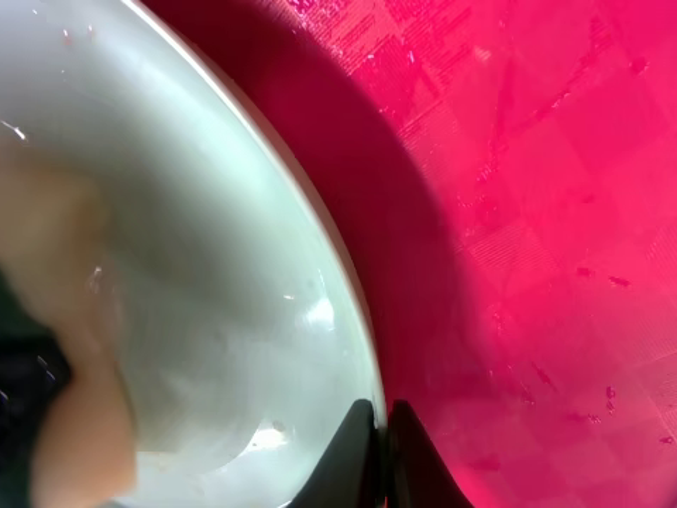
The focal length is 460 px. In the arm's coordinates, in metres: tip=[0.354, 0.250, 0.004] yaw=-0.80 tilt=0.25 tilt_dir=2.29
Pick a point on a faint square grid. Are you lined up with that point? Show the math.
Faint square grid: pixel (611, 212)
Where the gripper would land: (391, 389)
Gap right in the picture ≈ 0.038 m
Gap up in the picture ≈ 0.046 m
Picture right, in the arm's axes = (cos(yaw), sin(yaw)) = (cos(-0.80), sin(-0.80)) = (0.697, -0.717)
Picture up, in the arm's axes = (-sin(yaw), cos(yaw)) = (0.717, 0.697)
Move = gap right · picture right + gap up · picture up = 0.038 · (0.697, -0.717) + 0.046 · (0.717, 0.697) = (0.059, 0.005) m
Target = tip + move = (0.354, 0.250) + (0.059, 0.005) = (0.413, 0.255) m
Distance to move = √(0.059² + 0.005²) = 0.059 m
Lined up (within 0.02 m)? 0.059 ≥ 0.02, so no
